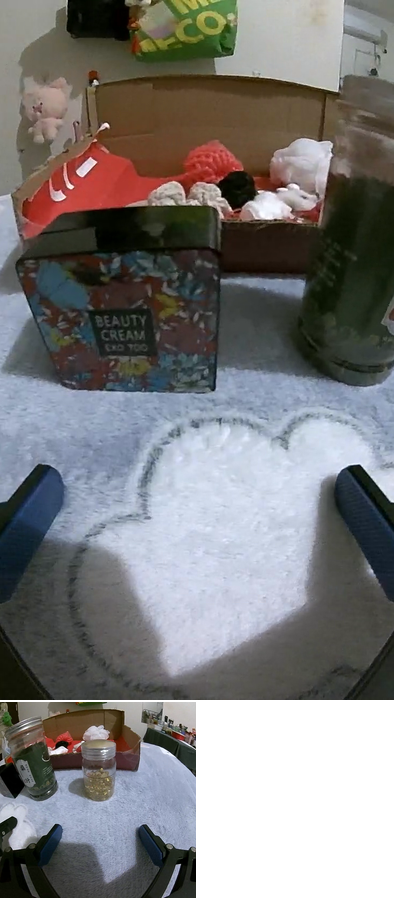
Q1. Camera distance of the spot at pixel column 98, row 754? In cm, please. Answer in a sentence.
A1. As far as I can tell, the spot at pixel column 98, row 754 is 9.4 cm from the camera.

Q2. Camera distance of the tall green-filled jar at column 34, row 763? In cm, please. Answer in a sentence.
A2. As far as I can tell, the tall green-filled jar at column 34, row 763 is 10.2 cm from the camera.

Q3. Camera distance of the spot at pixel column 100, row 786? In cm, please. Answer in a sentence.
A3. As far as I can tell, the spot at pixel column 100, row 786 is 12.6 cm from the camera.

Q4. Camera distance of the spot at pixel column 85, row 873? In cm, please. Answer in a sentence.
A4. As far as I can tell, the spot at pixel column 85, row 873 is 7.7 cm from the camera.

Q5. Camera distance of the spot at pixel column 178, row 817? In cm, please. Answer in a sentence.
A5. As far as I can tell, the spot at pixel column 178, row 817 is 11.1 cm from the camera.

